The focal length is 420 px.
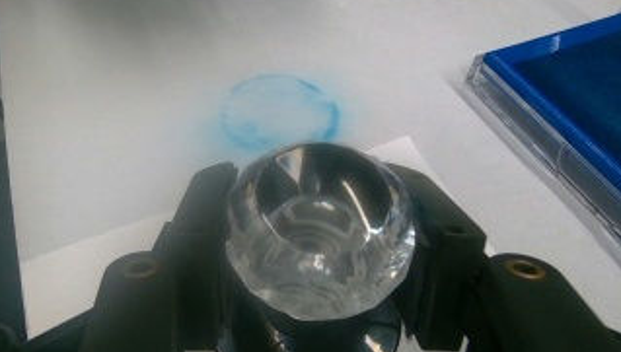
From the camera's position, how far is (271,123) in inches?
6.75

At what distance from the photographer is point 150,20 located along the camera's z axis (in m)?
0.21

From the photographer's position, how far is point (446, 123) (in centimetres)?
17.9

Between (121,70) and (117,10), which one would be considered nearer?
(121,70)

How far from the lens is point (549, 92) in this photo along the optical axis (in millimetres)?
173

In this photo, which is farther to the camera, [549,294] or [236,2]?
[236,2]

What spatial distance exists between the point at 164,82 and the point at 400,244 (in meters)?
0.14

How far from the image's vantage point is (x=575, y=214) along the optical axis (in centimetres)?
15.7

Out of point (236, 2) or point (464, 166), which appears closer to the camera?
point (464, 166)

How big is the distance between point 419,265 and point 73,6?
0.710 feet

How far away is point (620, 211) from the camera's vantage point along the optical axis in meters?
0.15

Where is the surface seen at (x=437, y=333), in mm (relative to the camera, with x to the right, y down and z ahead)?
(24, 30, 82)

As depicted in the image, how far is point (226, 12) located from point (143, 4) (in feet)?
0.14

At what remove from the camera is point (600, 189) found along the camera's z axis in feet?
0.51

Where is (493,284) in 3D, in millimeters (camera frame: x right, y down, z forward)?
(29, 17, 69)

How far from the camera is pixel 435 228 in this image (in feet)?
0.26

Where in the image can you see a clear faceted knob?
(318, 224)

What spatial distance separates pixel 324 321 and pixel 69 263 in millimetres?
92
